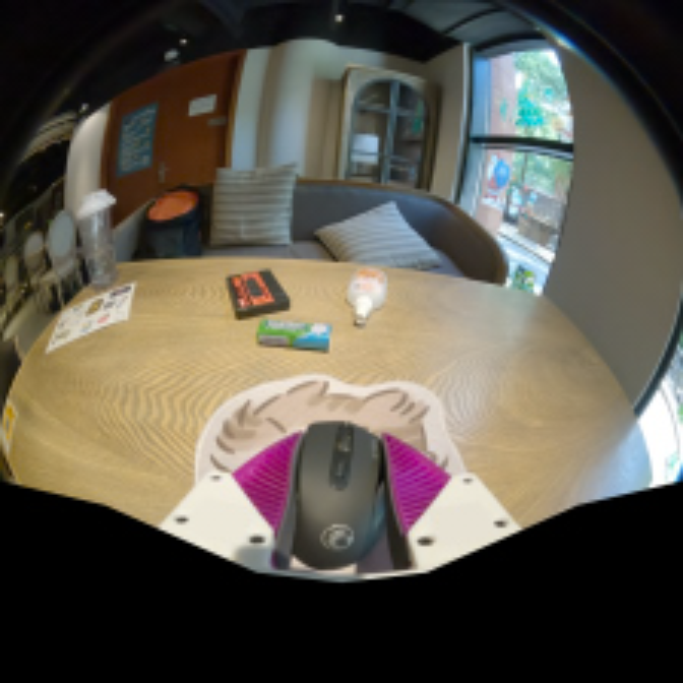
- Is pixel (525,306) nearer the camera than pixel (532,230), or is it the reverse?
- pixel (525,306)
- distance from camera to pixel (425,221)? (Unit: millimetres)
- 1305 mm
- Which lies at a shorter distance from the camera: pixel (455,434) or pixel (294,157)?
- pixel (455,434)
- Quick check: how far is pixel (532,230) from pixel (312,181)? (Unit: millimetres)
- 1278 mm
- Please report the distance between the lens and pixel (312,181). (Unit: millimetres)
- 1197 mm
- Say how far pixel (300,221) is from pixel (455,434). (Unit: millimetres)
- 1268 mm
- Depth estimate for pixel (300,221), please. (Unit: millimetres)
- 1244 mm
